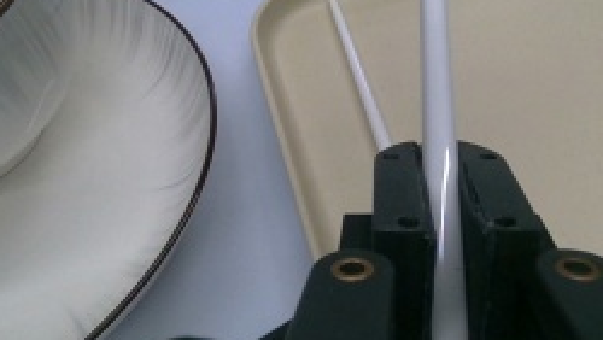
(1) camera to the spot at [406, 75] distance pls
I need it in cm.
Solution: Approximately 20.8 centimeters.
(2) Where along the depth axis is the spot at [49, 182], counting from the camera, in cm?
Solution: 19.7 centimeters, roughly.
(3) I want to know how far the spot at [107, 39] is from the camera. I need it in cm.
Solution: Roughly 22.1 centimeters.
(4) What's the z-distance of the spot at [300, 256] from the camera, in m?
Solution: Approximately 0.173 meters.
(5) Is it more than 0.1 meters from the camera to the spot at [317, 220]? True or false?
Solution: True
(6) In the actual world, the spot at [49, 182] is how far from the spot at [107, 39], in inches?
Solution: roughly 2.4 inches
